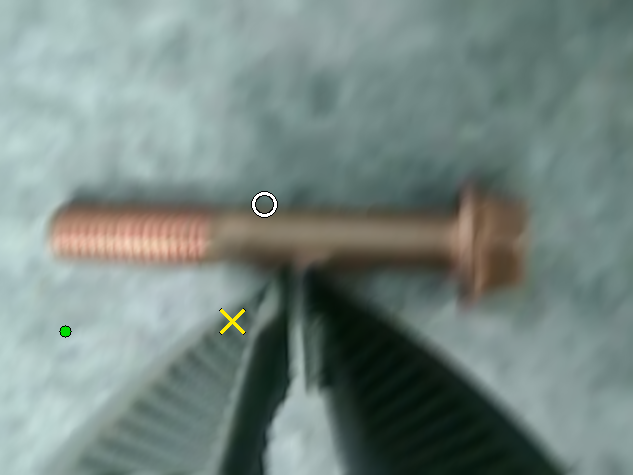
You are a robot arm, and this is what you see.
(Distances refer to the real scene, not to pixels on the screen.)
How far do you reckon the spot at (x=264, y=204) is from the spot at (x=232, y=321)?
Approximately 1.0 inches.
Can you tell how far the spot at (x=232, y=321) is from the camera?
Approximately 4.5 inches.
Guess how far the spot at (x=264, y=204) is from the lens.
Approximately 5.1 inches.
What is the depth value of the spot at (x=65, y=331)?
Approximately 5.6 inches.
